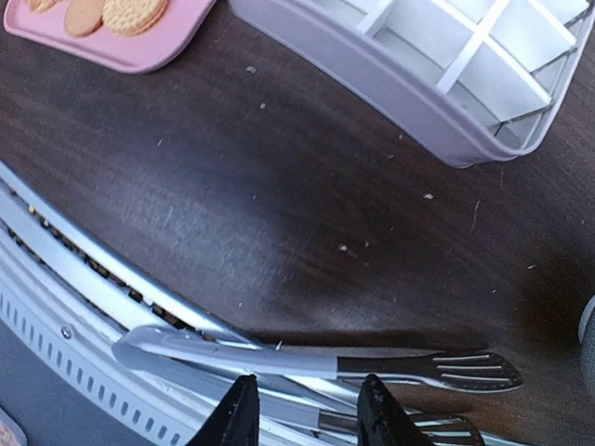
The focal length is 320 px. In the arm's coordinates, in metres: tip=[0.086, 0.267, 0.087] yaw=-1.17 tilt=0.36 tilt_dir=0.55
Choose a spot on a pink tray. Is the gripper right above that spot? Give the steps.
Pink tray: at (147, 51)
Going straight down, the gripper lands at: (314, 311)
Error right in the image ≈ -0.098 m
Error up in the image ≈ 0.156 m
Image right, in the arm's axes = (cos(yaw), sin(yaw)) = (cos(-1.17), sin(-1.17)) = (0.390, -0.921)
Image up, in the arm's axes = (-sin(yaw), cos(yaw)) = (0.921, 0.390)
Move = error right × image right + error up × image up = -0.098 × (0.390, -0.921) + 0.156 × (0.921, 0.390) = (0.105, 0.151) m
New position = tip + move = (0.086, 0.267) + (0.105, 0.151) = (0.191, 0.418) m
Distance to move = √(0.105² + 0.151²) = 0.184 m
Lined up (within 0.02 m)? 0.184 ≥ 0.02, so no
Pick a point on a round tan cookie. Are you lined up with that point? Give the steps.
Round tan cookie: at (126, 18)
Going straight down, the gripper lands at: (314, 311)
Error right in the image ≈ -0.111 m
Error up in the image ≈ 0.179 m
Image right, in the arm's axes = (cos(yaw), sin(yaw)) = (cos(-1.17), sin(-1.17)) = (0.390, -0.921)
Image up, in the arm's axes = (-sin(yaw), cos(yaw)) = (0.921, 0.390)
Move = error right × image right + error up × image up = -0.111 × (0.390, -0.921) + 0.179 × (0.921, 0.390) = (0.122, 0.172) m
New position = tip + move = (0.086, 0.267) + (0.122, 0.172) = (0.208, 0.439) m
Distance to move = √(0.122² + 0.172²) = 0.211 m
Lined up (within 0.02 m)? 0.211 ≥ 0.02, so no
